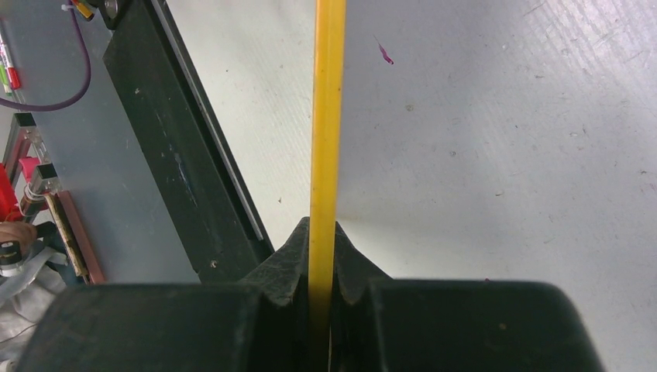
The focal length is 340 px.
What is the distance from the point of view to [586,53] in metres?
0.17

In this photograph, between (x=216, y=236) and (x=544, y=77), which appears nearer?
(x=544, y=77)

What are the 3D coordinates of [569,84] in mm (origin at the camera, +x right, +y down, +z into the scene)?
(131, -55, 179)

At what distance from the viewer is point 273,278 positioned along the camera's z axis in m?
0.08

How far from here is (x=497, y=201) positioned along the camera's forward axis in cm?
21.4

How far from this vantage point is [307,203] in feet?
1.01

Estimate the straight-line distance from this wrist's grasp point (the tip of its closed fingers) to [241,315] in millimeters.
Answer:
113

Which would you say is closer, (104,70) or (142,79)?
(142,79)

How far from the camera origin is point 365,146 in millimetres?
260

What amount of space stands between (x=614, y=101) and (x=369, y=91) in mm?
142

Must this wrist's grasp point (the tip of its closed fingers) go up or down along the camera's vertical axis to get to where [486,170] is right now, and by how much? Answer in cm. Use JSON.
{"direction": "up", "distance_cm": 2.8}

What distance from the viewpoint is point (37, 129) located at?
2.361 ft

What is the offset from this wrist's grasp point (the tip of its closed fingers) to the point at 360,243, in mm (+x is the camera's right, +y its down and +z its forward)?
(32, 31, 134)

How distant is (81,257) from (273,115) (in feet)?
1.92

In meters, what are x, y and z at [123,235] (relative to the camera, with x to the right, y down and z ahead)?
(-0.348, 0.087, 0.573)

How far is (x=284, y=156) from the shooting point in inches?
12.30

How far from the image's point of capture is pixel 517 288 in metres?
0.03

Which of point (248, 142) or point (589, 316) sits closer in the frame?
point (589, 316)

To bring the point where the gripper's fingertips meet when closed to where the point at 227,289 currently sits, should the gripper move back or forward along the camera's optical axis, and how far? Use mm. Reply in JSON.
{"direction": "back", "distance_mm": 114}

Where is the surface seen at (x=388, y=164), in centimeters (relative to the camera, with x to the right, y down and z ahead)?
(4.7, -1.6, 25.2)

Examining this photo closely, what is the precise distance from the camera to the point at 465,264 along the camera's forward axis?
0.770 feet

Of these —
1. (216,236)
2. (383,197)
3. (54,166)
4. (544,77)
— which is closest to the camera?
(544,77)

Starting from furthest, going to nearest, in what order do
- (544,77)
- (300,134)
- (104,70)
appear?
1. (104,70)
2. (300,134)
3. (544,77)

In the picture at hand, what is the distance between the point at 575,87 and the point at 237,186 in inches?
11.92

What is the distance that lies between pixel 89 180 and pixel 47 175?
0.18m

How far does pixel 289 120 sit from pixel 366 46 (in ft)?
0.31

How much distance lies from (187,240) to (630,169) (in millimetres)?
445
